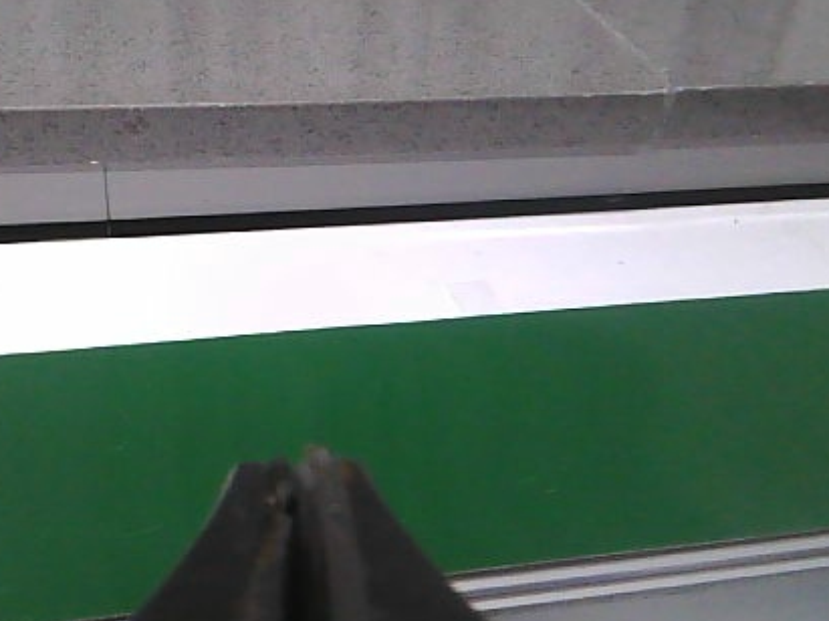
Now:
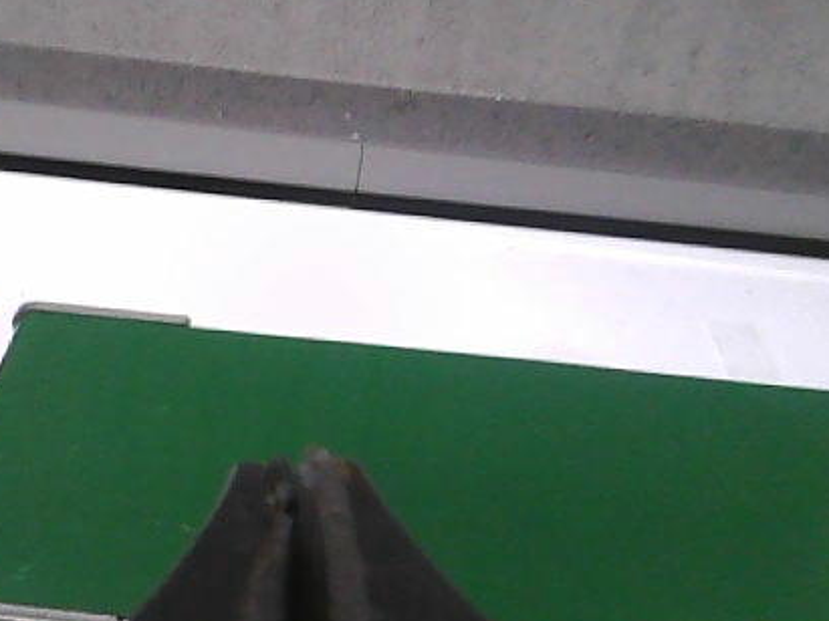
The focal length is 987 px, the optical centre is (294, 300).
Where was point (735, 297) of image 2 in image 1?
[470, 259]
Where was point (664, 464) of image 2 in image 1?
[411, 402]
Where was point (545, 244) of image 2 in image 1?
[297, 241]
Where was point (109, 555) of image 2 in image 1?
out of view
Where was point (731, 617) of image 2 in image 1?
[482, 520]
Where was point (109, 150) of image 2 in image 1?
out of view
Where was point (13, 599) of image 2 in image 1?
out of view
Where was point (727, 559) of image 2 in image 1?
[474, 471]
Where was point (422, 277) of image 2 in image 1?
[184, 287]
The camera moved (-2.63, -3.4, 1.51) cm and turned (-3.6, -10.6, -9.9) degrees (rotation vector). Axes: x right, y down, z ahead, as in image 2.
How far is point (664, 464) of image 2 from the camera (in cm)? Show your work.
Same point in image 1: (411, 402)
Lens distortion: small
With the camera's turn undone = (411, 402) rotated by (3.6, 10.6, 9.9) degrees = (586, 378)
Shift in y = 378 - 464 = -86 px
Pixels from centre = 378 - 300 = 78 px
Depth = (focal length · move down - pixels from centre · move ahead) / shift = (987 · (-3.4) - 78 · 1.51) / (-86) = (-3355.8 - 117.78) / (-86) = -3473.58 / (-86) = 40.4 cm
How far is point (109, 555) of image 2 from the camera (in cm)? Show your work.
Same point in image 1: out of view, so can't triangulate
Depth by eye ≈ 35.5 cm
